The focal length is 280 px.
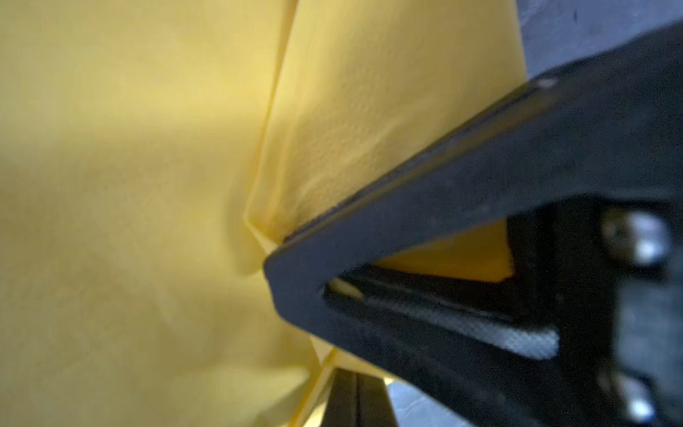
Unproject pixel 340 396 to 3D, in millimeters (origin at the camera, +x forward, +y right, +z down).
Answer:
(74, 0, 45)

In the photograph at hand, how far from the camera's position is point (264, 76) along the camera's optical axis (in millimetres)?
68

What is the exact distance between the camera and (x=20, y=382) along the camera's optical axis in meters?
0.062

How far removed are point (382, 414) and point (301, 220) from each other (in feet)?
0.156

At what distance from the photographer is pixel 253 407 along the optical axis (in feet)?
0.272

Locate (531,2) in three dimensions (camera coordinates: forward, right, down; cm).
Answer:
(9.2, 6.5, -6.7)

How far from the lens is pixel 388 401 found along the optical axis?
0.231 feet

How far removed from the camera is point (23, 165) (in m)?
0.055

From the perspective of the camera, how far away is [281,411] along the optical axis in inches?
3.41

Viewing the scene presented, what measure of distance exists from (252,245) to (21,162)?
4.4cm

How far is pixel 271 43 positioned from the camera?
67 millimetres

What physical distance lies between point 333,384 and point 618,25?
0.172 m

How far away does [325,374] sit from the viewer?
3.46 inches

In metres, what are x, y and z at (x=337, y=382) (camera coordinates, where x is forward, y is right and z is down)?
(0.079, -0.001, 0.045)

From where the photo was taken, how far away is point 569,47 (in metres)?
0.104
